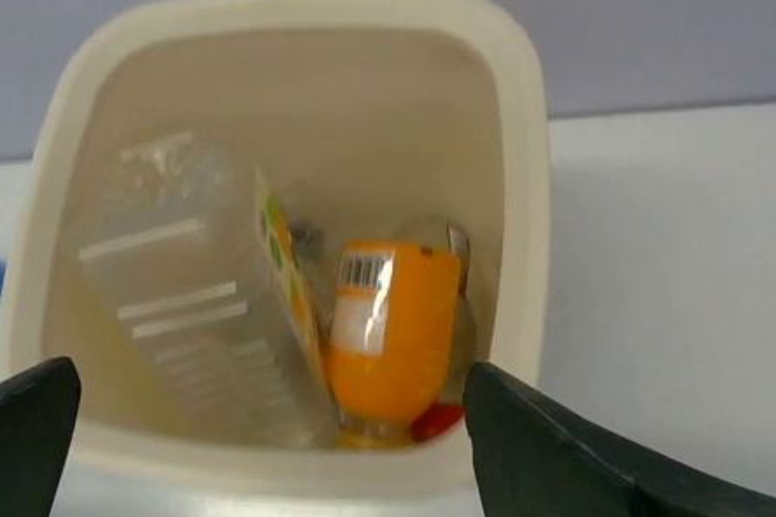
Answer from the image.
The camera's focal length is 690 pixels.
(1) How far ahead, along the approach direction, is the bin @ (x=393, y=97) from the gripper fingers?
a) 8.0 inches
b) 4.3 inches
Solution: a)
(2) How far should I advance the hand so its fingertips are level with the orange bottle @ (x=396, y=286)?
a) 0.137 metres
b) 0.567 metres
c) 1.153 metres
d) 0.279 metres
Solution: a)
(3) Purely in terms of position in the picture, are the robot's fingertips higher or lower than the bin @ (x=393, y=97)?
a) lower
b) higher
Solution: a)
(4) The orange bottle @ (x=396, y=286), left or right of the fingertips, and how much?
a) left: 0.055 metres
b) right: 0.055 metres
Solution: b)
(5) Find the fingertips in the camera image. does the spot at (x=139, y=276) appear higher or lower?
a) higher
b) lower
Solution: a)
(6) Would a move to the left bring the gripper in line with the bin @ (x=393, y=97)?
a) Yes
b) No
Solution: b)
